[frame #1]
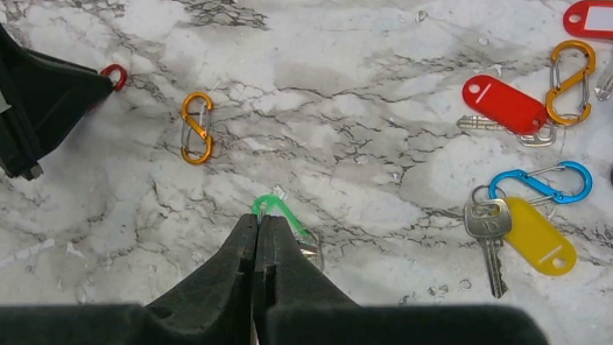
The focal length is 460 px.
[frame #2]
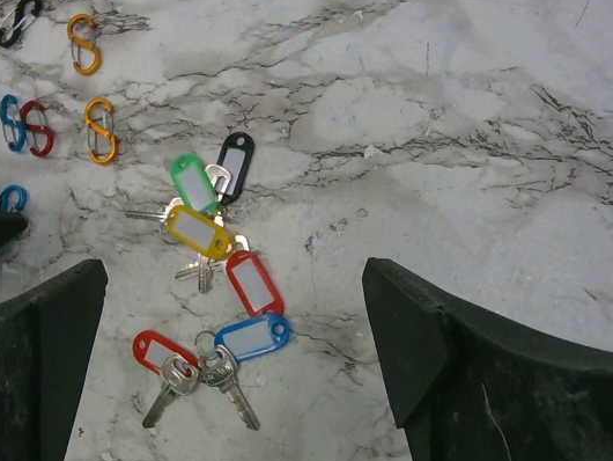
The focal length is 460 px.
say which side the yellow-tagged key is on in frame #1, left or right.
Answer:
Right
